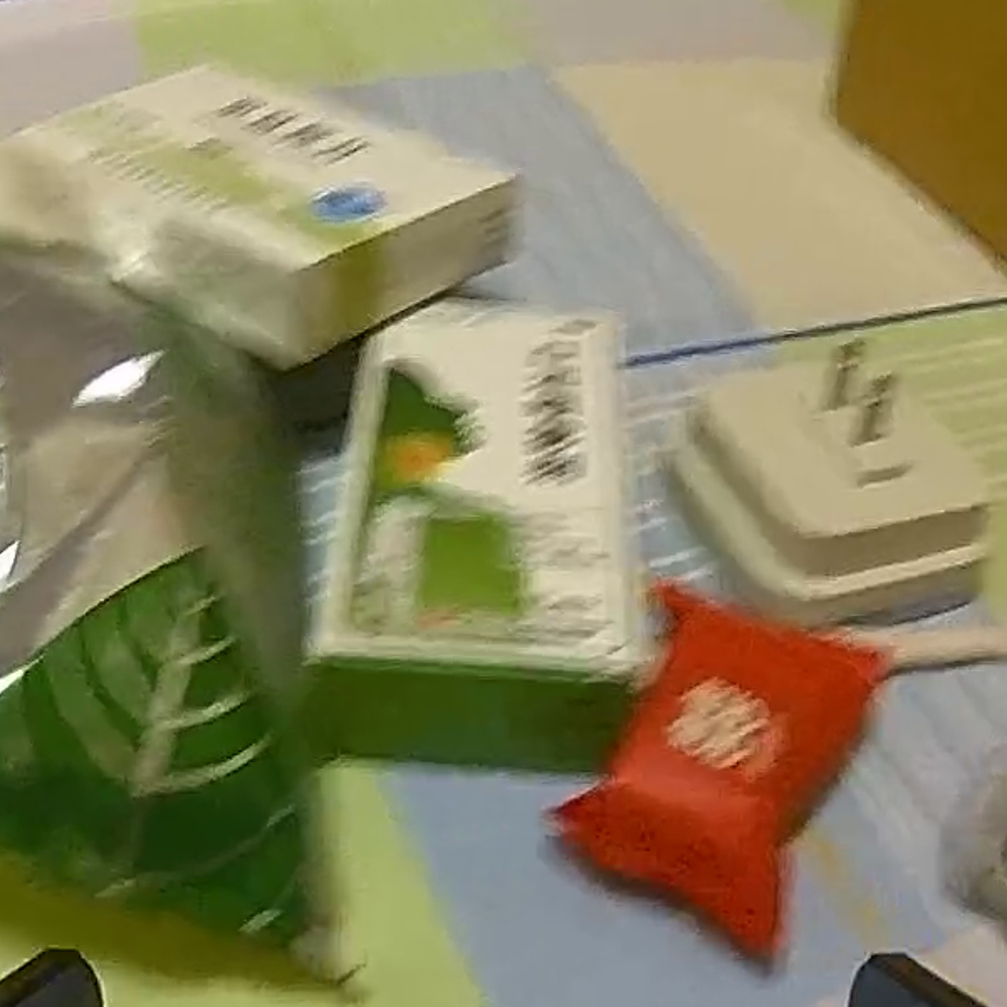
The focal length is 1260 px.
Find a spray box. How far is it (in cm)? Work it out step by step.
Pixel: (474, 623)
Edge pixels: (334, 523), (633, 546)
Span in the image = sqrt((633 - 334)**2 + (546 - 523)**2) = 300 px
Actual span ~ 5.6 cm
Distance = focal length * actual span / span in the image = 1260 * 5.6 / 300 = 23.5 cm
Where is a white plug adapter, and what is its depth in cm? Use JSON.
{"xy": [828, 485], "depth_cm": 25.3}
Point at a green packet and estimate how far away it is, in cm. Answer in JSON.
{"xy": [91, 705], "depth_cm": 19.0}
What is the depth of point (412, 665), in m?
0.214
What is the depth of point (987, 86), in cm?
34.7
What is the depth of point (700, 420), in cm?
27.0
